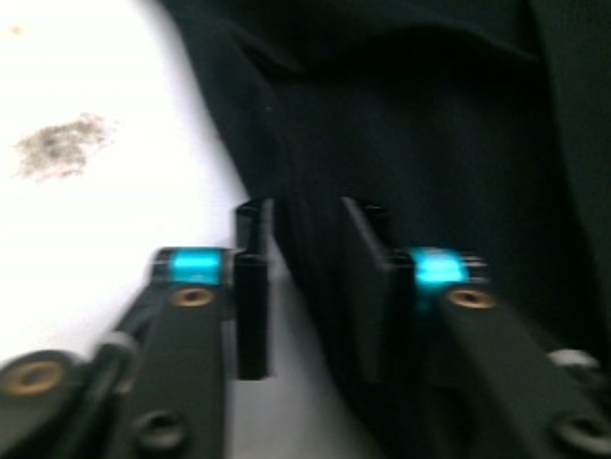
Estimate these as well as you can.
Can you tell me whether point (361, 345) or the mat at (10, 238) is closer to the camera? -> Point (361, 345) is nearer.
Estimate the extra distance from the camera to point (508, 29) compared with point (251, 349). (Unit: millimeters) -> Point (508, 29) sits 97 mm further back.
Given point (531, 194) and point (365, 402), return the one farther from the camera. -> Point (531, 194) sits farther back.
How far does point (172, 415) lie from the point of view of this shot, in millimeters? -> Around 47 mm.
